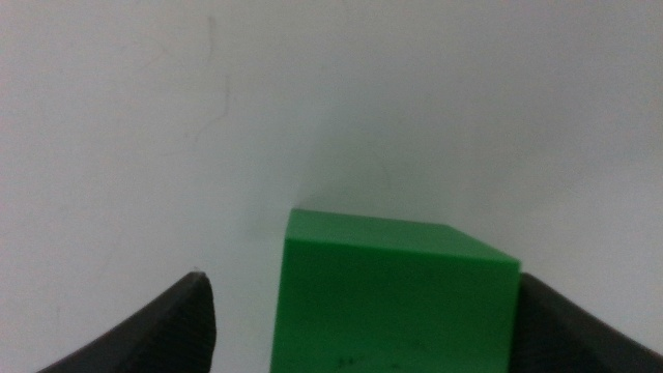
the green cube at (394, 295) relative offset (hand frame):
right: 0.3 inches, up: 0.5 inches, back: 0.5 inches
